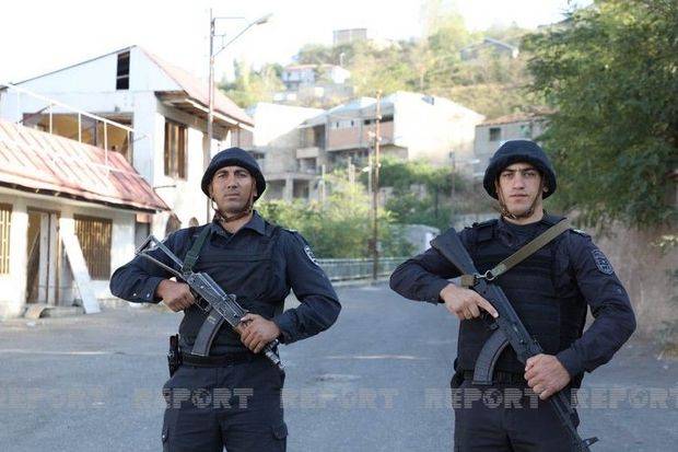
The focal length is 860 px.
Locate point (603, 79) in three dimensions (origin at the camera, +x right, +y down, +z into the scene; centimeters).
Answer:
(397, -220, 1297)

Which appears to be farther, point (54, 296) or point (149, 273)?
point (54, 296)

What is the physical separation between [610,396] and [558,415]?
611cm

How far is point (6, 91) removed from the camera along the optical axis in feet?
79.3

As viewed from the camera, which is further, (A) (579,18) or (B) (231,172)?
(A) (579,18)

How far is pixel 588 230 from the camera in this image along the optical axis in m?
15.6

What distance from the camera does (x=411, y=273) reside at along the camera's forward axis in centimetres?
341

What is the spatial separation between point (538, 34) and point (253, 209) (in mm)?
13019

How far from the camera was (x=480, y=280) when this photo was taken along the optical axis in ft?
10.5

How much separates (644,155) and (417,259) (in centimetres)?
1002

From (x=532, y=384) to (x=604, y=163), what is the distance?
11.4m

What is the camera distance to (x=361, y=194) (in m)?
50.4

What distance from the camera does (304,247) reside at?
383cm

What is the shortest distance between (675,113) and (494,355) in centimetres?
1049

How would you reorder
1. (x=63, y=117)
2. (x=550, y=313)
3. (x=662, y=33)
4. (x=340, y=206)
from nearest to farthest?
(x=550, y=313)
(x=662, y=33)
(x=63, y=117)
(x=340, y=206)

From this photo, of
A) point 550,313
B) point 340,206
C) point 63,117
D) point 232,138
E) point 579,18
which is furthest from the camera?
point 340,206

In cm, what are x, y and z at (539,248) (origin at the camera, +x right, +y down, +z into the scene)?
(76, 9, 325)

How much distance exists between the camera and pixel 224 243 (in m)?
3.73

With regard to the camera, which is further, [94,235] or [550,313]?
[94,235]

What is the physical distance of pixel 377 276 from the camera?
4353 cm

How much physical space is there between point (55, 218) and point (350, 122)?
52.5m

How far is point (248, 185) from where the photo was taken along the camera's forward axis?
3783 mm

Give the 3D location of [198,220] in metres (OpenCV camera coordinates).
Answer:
(-4.32, -0.17, 26.55)
